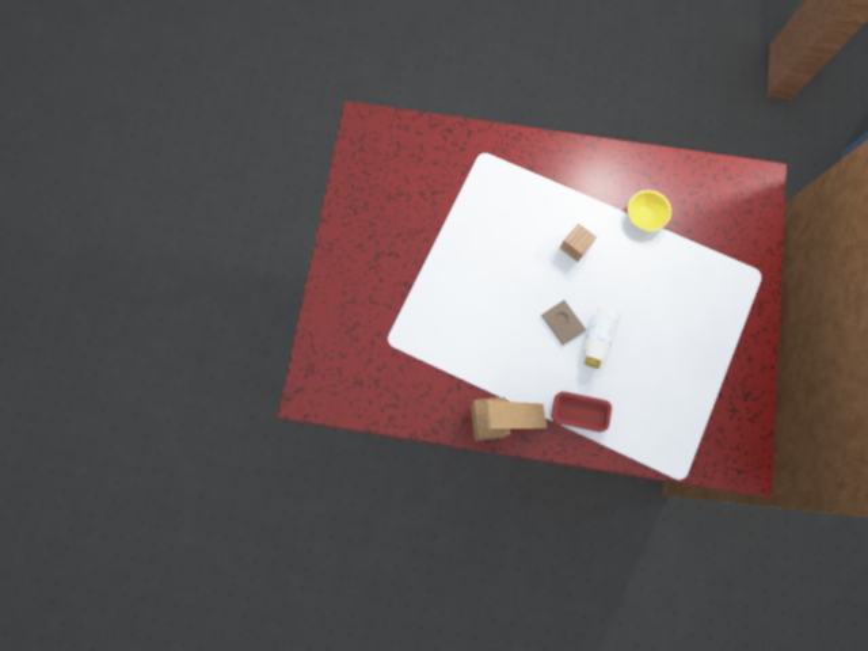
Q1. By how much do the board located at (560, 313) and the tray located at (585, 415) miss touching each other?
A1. About 0.09 m

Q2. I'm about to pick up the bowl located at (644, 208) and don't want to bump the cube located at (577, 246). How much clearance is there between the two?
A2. About 0.08 m

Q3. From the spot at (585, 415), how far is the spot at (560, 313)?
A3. About 0.20 m

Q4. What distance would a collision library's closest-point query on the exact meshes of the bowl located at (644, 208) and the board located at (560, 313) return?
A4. About 0.20 m

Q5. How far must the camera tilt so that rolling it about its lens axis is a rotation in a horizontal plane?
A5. About 13 degrees

